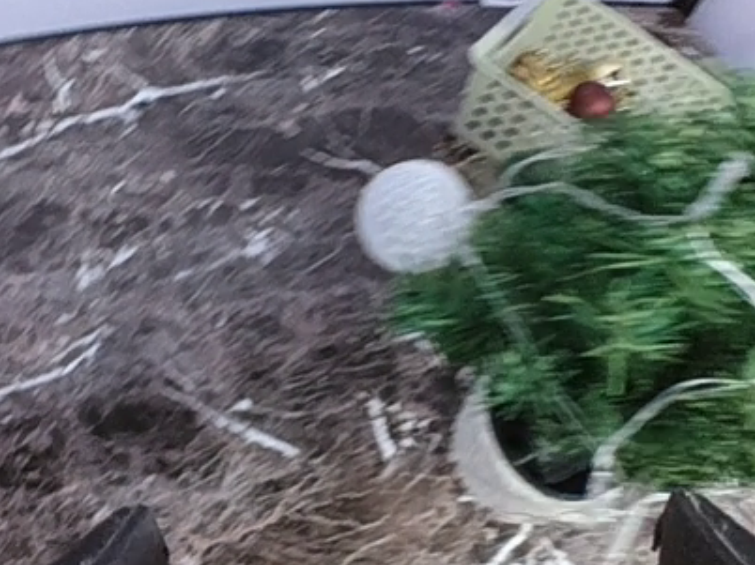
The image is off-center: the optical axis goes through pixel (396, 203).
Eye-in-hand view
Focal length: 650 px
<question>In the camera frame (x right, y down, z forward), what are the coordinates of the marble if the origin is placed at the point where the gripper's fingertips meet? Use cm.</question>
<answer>(-18.5, 0.2, 27.1)</answer>
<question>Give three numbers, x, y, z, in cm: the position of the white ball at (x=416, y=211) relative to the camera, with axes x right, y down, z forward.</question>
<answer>(0.8, 0.3, 27.4)</answer>
